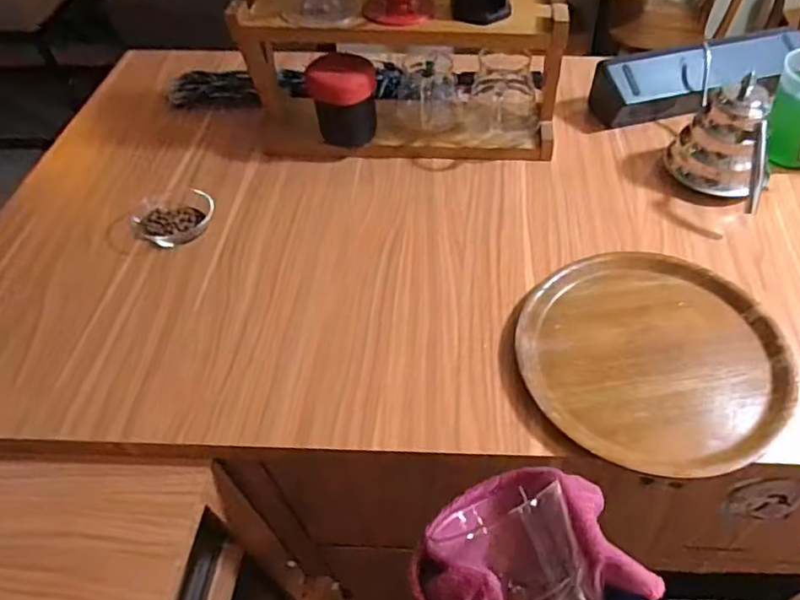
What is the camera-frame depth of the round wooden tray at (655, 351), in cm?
65.5
